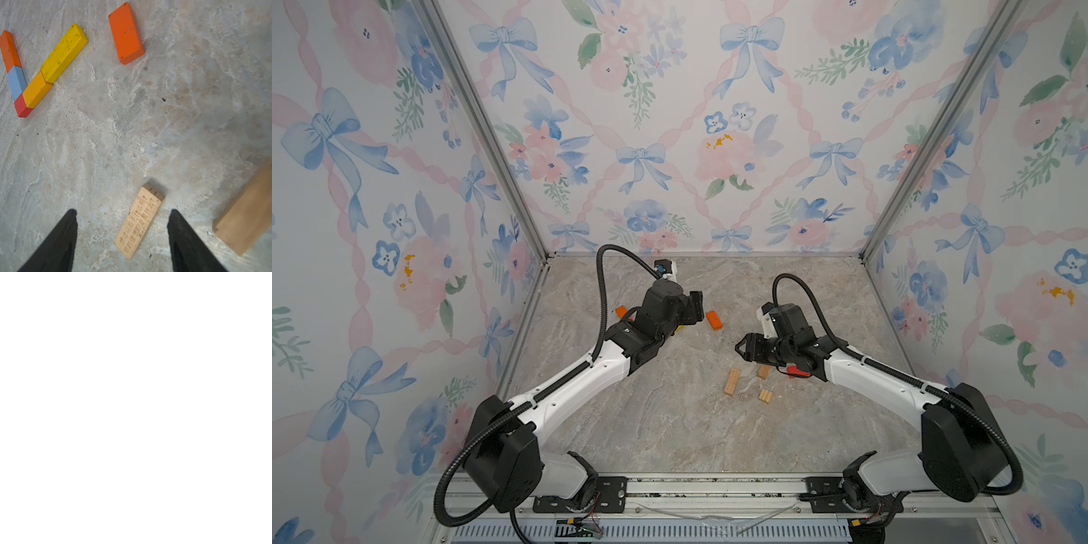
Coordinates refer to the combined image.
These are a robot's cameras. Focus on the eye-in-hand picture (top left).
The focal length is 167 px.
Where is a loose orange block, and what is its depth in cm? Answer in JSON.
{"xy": [126, 33], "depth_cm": 19.6}
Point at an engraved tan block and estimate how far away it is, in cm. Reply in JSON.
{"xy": [139, 222], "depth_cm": 18.0}
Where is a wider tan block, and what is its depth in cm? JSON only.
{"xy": [261, 205], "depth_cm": 13.2}
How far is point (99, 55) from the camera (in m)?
0.23
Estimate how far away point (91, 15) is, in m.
0.24
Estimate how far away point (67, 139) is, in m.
0.26
